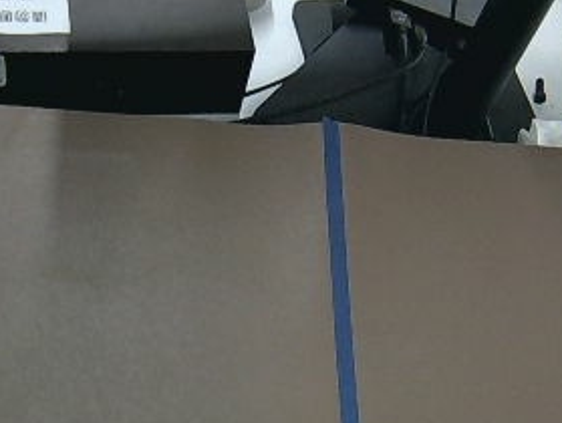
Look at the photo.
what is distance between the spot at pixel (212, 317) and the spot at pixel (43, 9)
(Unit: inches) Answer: 11
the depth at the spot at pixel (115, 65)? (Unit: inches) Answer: 26
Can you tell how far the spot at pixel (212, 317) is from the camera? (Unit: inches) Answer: 20
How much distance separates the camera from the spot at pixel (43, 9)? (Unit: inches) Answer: 26
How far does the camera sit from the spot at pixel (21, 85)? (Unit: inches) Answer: 25
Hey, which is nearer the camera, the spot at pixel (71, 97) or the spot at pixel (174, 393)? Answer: spot at pixel (174, 393)
